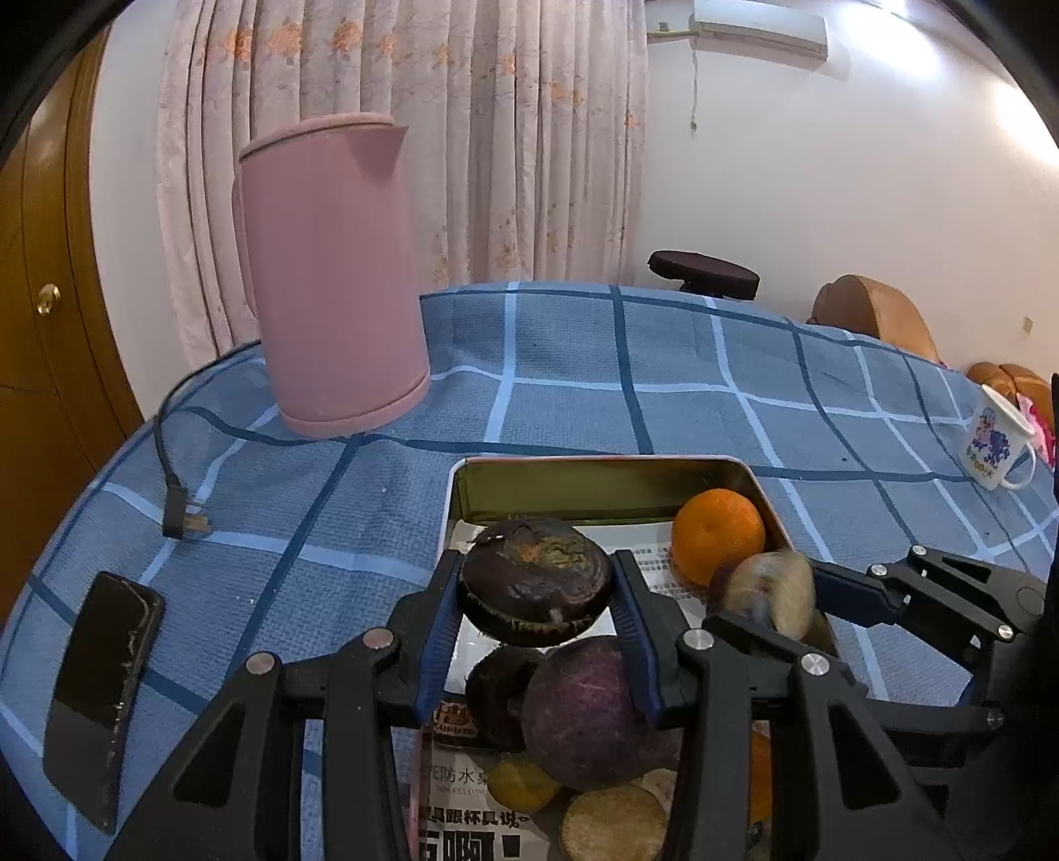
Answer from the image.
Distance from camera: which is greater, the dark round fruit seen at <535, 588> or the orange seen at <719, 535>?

Probably the orange.

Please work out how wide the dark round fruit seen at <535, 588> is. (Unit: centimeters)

It's about 4.1 centimeters across.

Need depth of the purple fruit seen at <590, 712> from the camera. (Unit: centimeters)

8.4 centimeters or so.

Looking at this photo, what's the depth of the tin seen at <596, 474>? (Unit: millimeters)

Somewhere near 200 millimeters.

